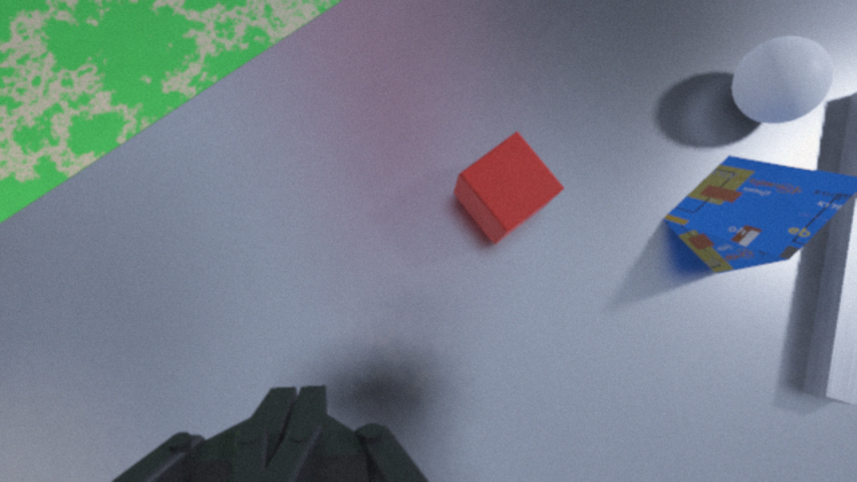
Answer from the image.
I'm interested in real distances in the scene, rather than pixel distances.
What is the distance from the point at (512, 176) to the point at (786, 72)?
14.2 cm

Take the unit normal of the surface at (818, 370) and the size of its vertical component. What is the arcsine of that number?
0°

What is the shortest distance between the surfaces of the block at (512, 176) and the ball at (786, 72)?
11.2 cm

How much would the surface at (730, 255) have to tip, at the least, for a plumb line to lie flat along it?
0°

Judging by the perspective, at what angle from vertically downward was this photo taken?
10°

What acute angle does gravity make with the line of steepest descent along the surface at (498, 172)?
90°

